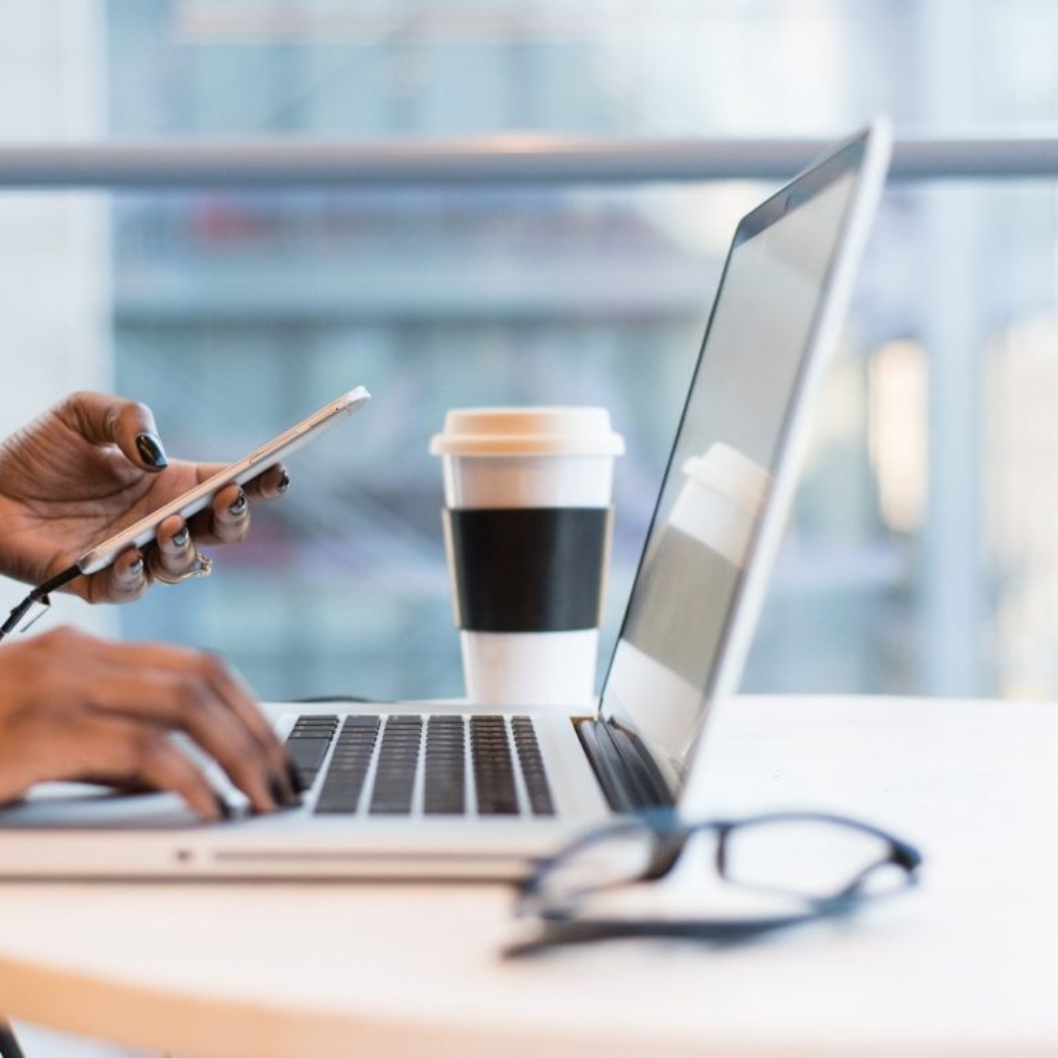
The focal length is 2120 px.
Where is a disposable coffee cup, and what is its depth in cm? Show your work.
Location: (529, 546)
Edges: (526, 408), (529, 703)
Apparent size = sqrt((529 - 526)**2 + (703 - 408)**2) = 295 px
True size ~ 14.3 cm
Distance from the camera = focal length * true size / apparent size = 2120 * 14.3 / 295 = 102.8 cm
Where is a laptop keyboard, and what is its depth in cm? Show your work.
Location: (422, 763)
Edges: (289, 755), (546, 772)
Apparent size = sqrt((546 - 289)**2 + (772 - 755)**2) = 258 px
True size ~ 9.6 cm
Distance from the camera = focal length * true size / apparent size = 2120 * 9.6 / 258 = 78.9 cm
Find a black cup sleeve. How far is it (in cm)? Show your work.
Location: (528, 568)
Edges: (449, 569), (605, 564)
Apparent size = sqrt((605 - 449)**2 + (569 - 564)**2) = 156 px
True size ~ 7.6 cm
Distance from the camera = focal length * true size / apparent size = 2120 * 7.6 / 156 = 103.3 cm
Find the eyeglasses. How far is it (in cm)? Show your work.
Location: (725, 853)
Edges: (518, 903), (919, 853)
Apparent size = sqrt((919 - 518)**2 + (903 - 853)**2) = 404 px
True size ~ 13.1 cm
Distance from the camera = focal length * true size / apparent size = 2120 * 13.1 / 404 = 68.7 cm
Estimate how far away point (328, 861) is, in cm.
69.6
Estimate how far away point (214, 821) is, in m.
0.717
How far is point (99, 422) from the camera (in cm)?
102.0
